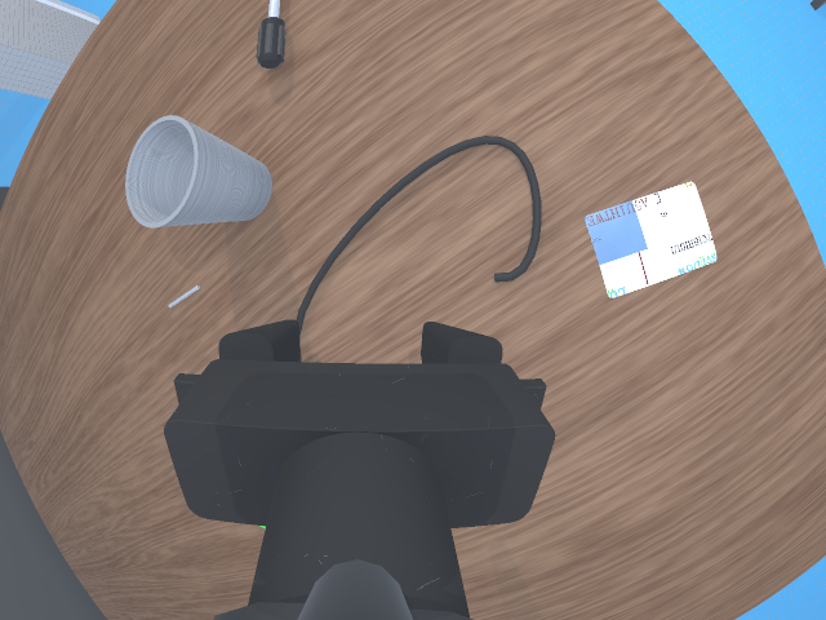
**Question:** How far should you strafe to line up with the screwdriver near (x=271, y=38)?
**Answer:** left by 7.1 centimetres

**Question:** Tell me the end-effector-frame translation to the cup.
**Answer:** left by 9.0 centimetres / up by 7.0 centimetres / forward by 6.8 centimetres

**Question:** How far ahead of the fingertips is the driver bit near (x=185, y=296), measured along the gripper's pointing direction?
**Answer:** ~15.2 centimetres

